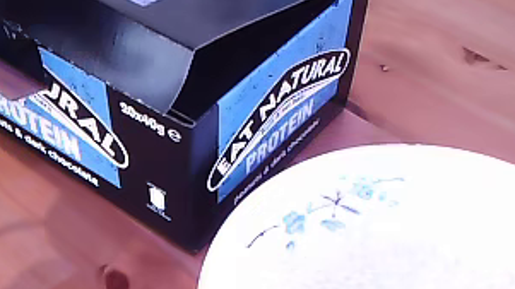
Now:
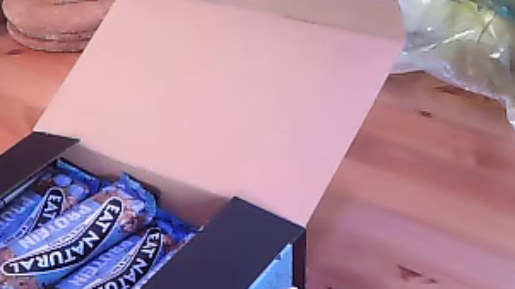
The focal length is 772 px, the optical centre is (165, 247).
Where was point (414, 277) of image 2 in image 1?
[481, 62]
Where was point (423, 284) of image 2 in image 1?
[490, 70]
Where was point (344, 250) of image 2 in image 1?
[403, 27]
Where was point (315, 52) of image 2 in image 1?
out of view
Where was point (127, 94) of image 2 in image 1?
out of view
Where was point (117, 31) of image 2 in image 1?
out of view
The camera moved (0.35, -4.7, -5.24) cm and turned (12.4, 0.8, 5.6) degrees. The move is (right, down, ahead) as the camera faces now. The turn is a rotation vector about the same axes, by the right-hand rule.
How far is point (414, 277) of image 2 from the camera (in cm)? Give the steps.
Same point in image 1: (481, 62)
Lens distortion: small
With the camera's turn undone = (481, 62) rotated by (-12.4, -0.8, -5.6) degrees = (448, 205)
Shift in y = 205 - 277 = -72 px
Pixels from centre = 205 - 247 = -42 px
Depth = (focal length · move down - pixels from centre · move ahead) / shift = (772 · (-4.7) - (-42) · (-5.24)) / (-72) = (-3628.4 - 220.08) / (-72) = -3848.48 / (-72) = 53.5 cm
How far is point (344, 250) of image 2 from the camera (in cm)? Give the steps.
Same point in image 1: (403, 27)
Lens distortion: small
With the camera's turn undone = (403, 27) rotated by (-12.4, -0.8, -5.6) degrees = (369, 180)
Shift in y = 180 - 250 = -70 px
Pixels from centre = 180 - 247 = -67 px
Depth = (focal length · move down - pixels from centre · move ahead) / shift = (772 · (-4.7) - (-67) · (-5.24)) / (-70) = (-3628.4 - 351.08) / (-70) = -3979.48 / (-70) = 56.8 cm
